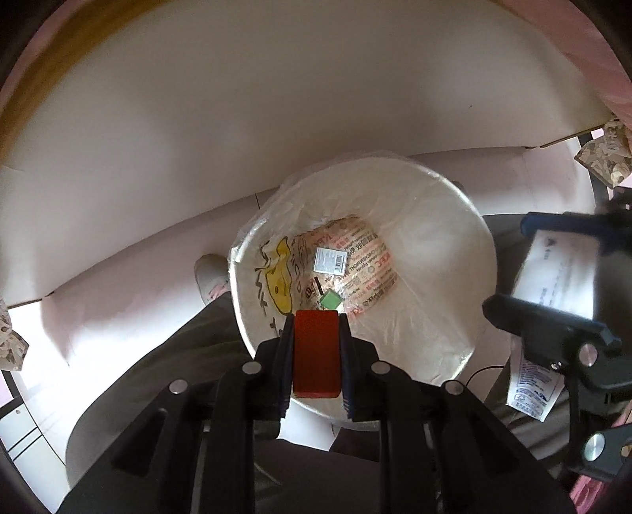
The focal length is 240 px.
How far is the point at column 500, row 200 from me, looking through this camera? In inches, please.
18.9 inches
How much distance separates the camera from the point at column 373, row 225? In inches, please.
15.5 inches
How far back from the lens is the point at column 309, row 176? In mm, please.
175 millimetres
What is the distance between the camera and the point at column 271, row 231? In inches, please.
8.5 inches
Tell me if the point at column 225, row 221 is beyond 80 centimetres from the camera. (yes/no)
No
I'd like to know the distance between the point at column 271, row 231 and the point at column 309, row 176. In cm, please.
6.6 centimetres
